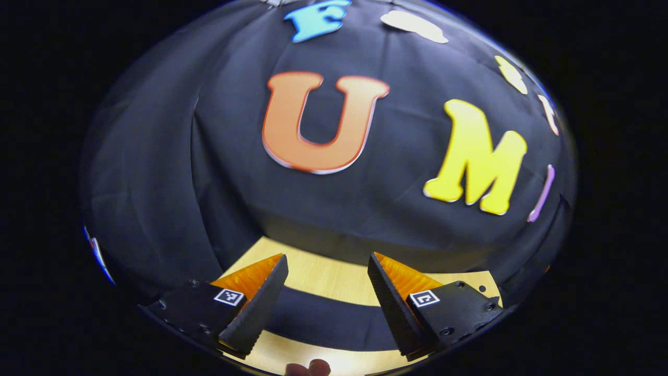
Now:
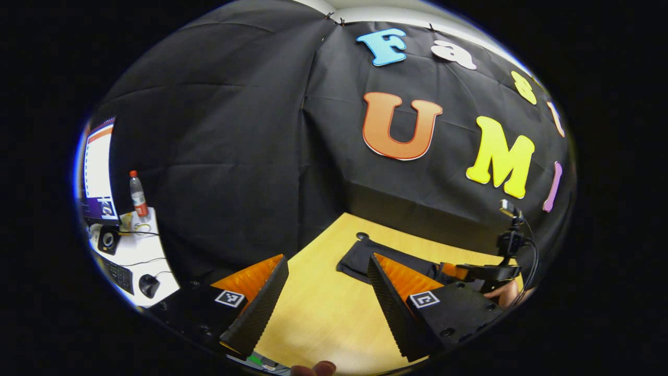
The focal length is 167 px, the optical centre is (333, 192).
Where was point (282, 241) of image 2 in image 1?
[205, 268]
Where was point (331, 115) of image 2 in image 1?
[224, 114]
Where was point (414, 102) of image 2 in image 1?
[342, 81]
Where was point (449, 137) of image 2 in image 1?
[398, 132]
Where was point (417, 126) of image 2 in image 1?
[344, 116]
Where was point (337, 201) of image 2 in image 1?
[248, 226]
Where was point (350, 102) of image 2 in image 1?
[248, 93]
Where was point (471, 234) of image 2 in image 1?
[430, 263]
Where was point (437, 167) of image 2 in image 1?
[377, 182]
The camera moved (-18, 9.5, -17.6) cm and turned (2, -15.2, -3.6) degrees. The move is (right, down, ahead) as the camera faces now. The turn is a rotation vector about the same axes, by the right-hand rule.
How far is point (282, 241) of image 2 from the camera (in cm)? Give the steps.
In image 1: (205, 268)
Lens distortion: too large to triangulate
Depth by eye ~ 79.3 cm
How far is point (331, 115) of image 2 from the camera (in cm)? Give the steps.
In image 1: (224, 114)
Lens distortion: too large to triangulate
Depth by eye ~ 60.4 cm
